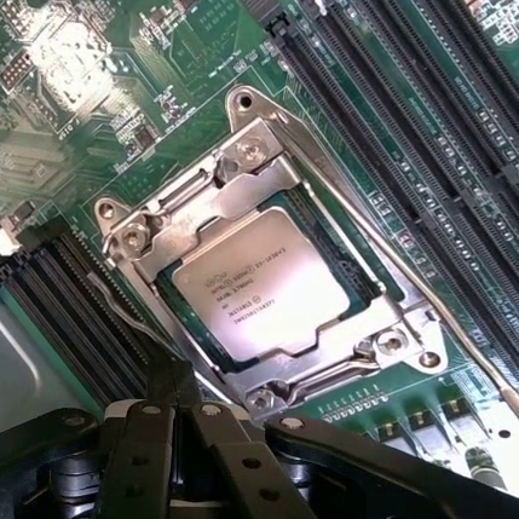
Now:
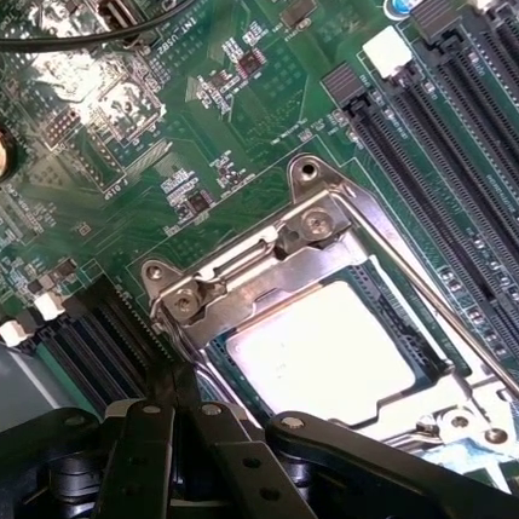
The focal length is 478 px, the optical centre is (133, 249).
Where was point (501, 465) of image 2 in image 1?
[437, 390]
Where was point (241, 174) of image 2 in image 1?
[183, 108]
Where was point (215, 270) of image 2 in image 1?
[161, 202]
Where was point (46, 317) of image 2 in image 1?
[3, 253]
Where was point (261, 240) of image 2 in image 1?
[201, 169]
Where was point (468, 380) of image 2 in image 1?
[401, 304]
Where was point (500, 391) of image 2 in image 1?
[428, 311]
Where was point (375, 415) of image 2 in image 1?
[315, 342]
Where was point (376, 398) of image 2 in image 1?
[315, 325]
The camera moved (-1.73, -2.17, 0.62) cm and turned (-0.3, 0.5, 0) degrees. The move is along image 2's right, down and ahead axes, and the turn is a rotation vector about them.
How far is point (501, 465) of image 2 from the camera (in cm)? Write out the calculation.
Match in image 1: (437, 390)
Lens distortion: small
Corrected for the turn = (437, 390) rotated by (0.3, -0.5, 0) degrees = (431, 387)
Shift in y = 387 - 465 = -78 px
Pixels from centre = 387 - 249 = 138 px
Depth = (focal length × move down - pixels from centre × move ahead) / shift = (478 × (-2.17) - 138 × 0.62) / (-78) = (-1037.26 - 85.56) / (-78) = -1122.82 / (-78) = 14.4 cm
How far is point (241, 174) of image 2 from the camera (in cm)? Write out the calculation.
Match in image 1: (183, 108)
Lens distortion: small
Corrected for the turn = (183, 108) rotated by (0.3, -0.5, 0) degrees = (179, 105)
Shift in y = 105 - 174 = -69 px
Pixels from centre = 105 - 249 = -144 px
Depth = (focal length × move down - pixels from centre × move ahead) / shift = (478 × (-2.17) - (-144) × 0.62) / (-69) = (-1037.26 - (-89.28)) / (-69) = -947.98 / (-69) = 13.7 cm
